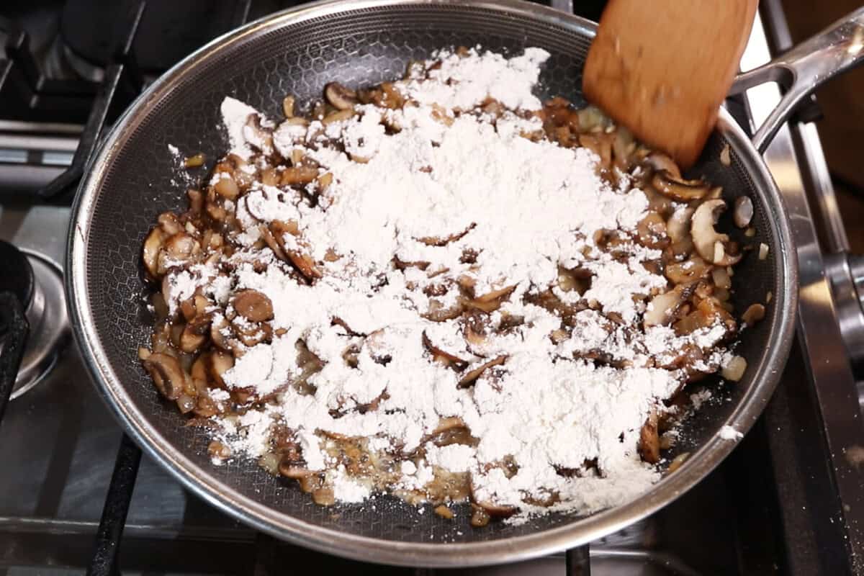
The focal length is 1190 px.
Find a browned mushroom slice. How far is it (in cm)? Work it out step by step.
Position in the image: (710, 236)
Opposite edges: (703, 203), (721, 265)
Span in pixels = sqrt((721 - 703)^2 + (265 - 203)^2) = 65 px
True span ≈ 2.8 cm
Depth = focal length * true span / span in pixels = 1190 * 2.8 / 65 = 51.3 cm
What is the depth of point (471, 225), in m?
0.52
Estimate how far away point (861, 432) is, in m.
0.48
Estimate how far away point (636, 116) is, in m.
0.54
